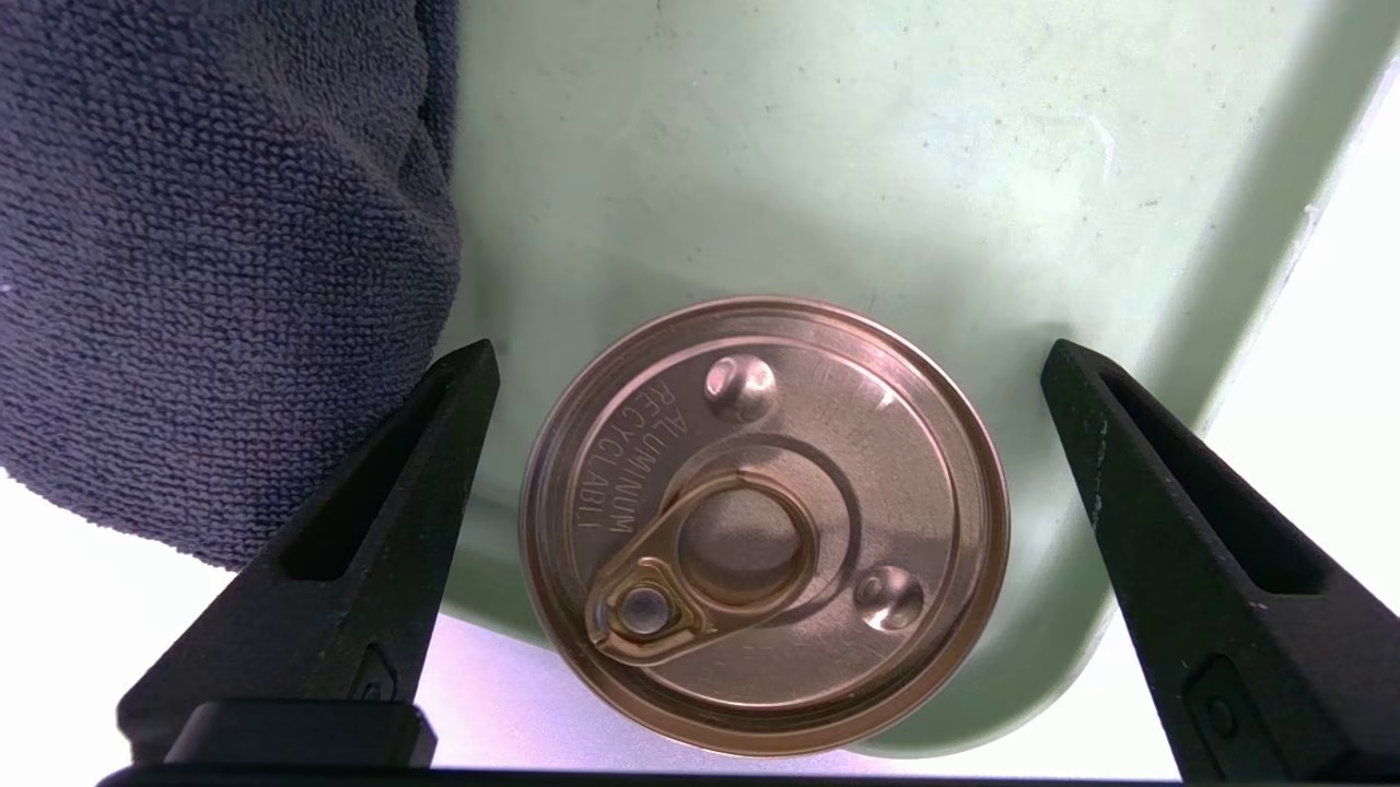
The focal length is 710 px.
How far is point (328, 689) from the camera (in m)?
0.068
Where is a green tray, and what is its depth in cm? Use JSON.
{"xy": [1018, 173], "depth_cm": 12.5}
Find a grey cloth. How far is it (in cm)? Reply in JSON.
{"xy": [231, 231], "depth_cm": 7.9}
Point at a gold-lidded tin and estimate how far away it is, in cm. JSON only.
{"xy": [766, 515], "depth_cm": 10.4}
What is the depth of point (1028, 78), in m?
0.122
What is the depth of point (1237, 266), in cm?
12.4
